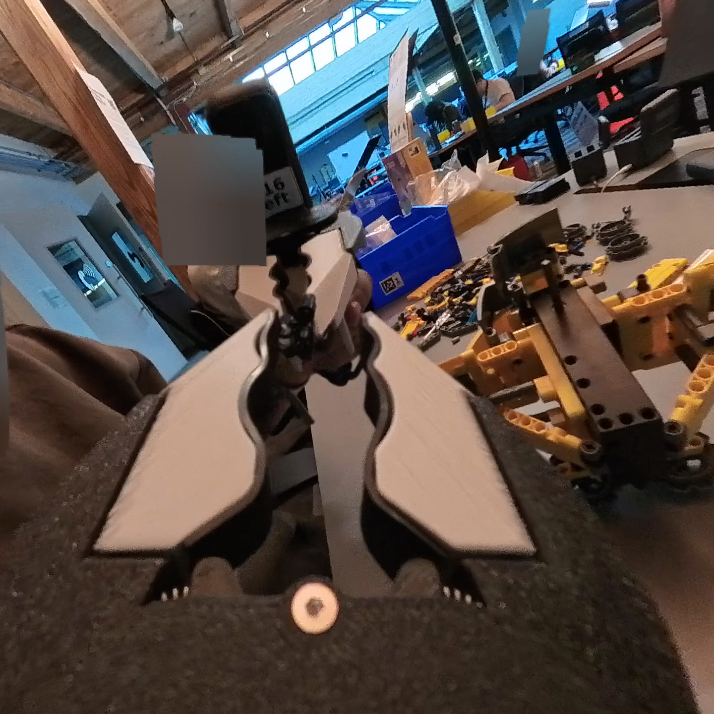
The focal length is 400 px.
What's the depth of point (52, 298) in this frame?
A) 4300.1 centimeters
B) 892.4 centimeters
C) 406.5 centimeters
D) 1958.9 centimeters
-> C) 406.5 centimeters
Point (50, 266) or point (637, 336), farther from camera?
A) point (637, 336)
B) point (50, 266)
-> B) point (50, 266)
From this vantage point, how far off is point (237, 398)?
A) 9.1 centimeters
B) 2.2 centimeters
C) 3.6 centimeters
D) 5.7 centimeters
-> A) 9.1 centimeters
